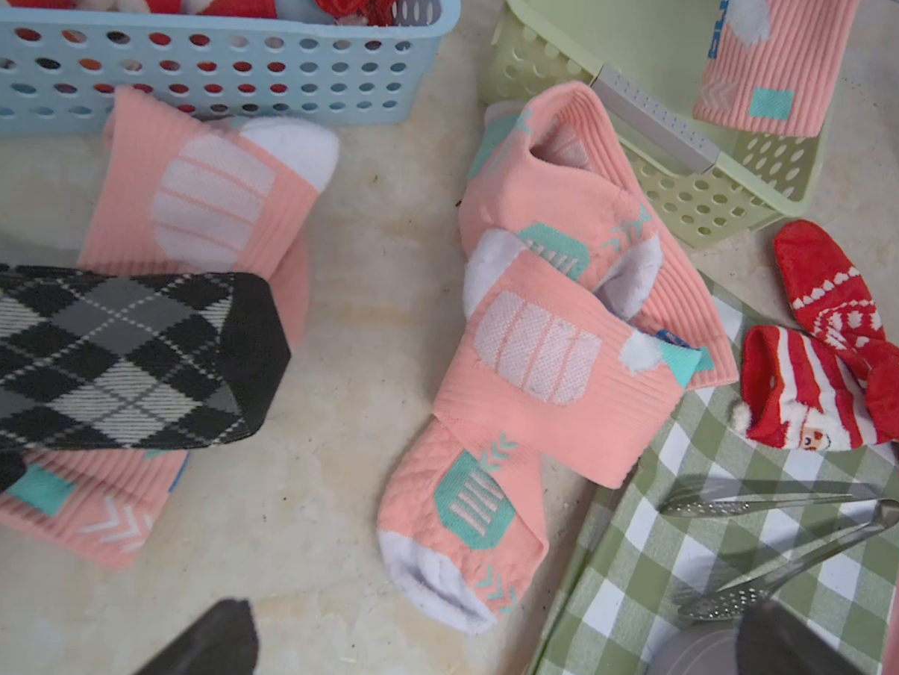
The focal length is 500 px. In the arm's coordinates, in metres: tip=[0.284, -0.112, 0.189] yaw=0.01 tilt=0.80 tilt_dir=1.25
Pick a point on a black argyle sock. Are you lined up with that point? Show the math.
Black argyle sock: at (43, 353)
Going straight down, the gripper lands at: (369, 534)
Offset right in the image ≈ -0.139 m
Offset up in the image ≈ 0.070 m
Image right, in the arm's axes = (cos(yaw), sin(yaw)) = (cos(0.01), sin(0.01)) = (1.000, 0.010)
Image up, in the arm's axes = (-sin(yaw), cos(yaw)) = (-0.010, 1.000)
Move = offset right × image right + offset up × image up = -0.139 × (1.000, 0.010) + 0.070 × (-0.010, 1.000) = (-0.140, 0.069) m
Goal = tip + move = (0.284, -0.112) + (-0.140, 0.069) = (0.144, -0.043) m
Distance to move = √((-0.140)² + 0.069²) = 0.156 m
Lined up (within 0.02 m)? 0.156 ≥ 0.02, so no
